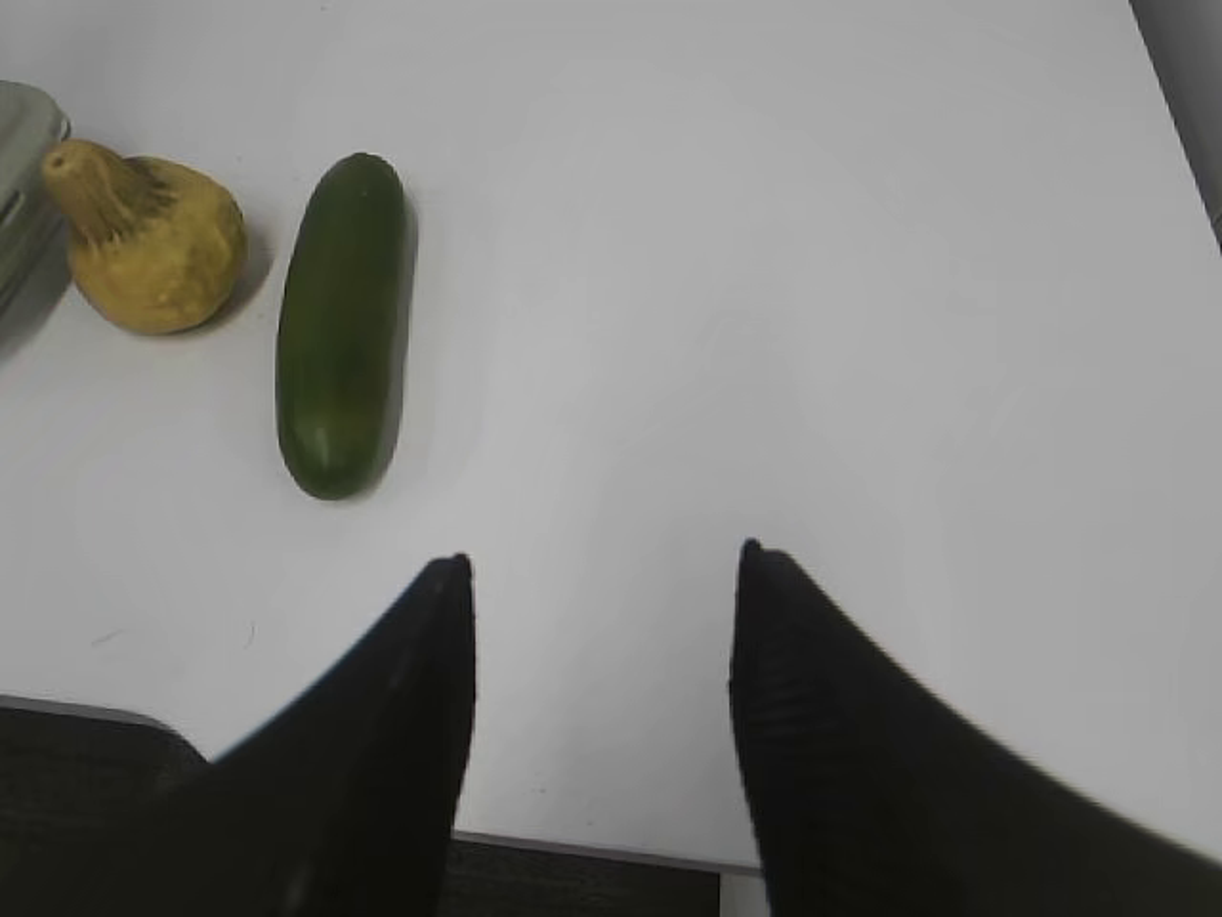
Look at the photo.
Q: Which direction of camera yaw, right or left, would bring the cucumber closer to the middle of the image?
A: left
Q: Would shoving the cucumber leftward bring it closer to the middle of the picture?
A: no
